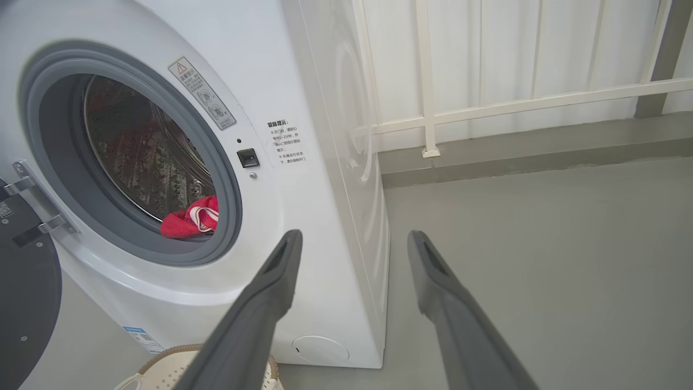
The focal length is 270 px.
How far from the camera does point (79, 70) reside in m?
0.280

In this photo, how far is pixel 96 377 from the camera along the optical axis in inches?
23.46

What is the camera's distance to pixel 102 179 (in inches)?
17.17

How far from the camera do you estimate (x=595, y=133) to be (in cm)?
89.7

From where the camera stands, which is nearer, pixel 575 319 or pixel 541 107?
pixel 575 319

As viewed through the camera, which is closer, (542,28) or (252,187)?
(252,187)

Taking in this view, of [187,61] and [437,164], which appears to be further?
[437,164]

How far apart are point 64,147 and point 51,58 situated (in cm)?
15.5

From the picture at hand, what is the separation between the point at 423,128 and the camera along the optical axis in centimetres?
99.4

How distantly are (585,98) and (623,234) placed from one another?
19.76 inches

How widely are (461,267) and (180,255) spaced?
1.944 ft

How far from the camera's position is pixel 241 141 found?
292 millimetres

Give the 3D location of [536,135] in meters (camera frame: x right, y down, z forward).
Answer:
(0.719, -0.213, 0.974)

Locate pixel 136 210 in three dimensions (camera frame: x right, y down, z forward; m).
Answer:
(-0.370, 0.032, 0.468)

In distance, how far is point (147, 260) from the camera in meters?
0.433

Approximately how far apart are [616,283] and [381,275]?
47.6 cm

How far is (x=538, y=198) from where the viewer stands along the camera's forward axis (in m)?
0.781

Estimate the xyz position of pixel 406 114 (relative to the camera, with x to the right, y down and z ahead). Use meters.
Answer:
(0.228, -0.284, 0.956)

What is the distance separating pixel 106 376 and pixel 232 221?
0.612 m

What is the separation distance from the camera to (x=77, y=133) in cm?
38.8

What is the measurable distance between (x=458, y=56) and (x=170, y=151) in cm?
88.9

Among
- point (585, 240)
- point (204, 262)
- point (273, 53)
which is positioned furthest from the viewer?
point (585, 240)

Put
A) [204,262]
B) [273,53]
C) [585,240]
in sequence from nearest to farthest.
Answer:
[273,53]
[204,262]
[585,240]
